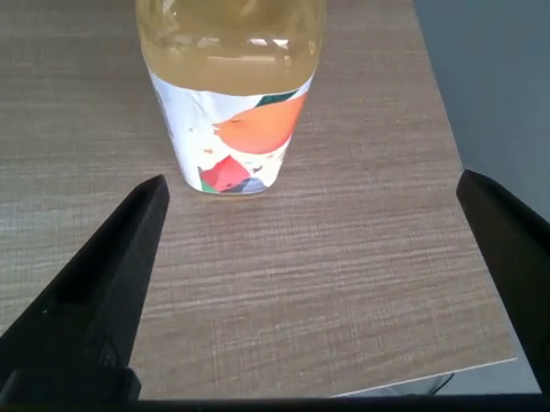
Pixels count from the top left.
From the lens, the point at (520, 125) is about 1277 millimetres away.
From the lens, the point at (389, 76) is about 284 millimetres away.
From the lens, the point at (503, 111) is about 1287 millimetres away.
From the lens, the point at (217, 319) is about 213 millimetres away.
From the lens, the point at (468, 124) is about 1248 millimetres away.
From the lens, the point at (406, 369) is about 218 millimetres away.
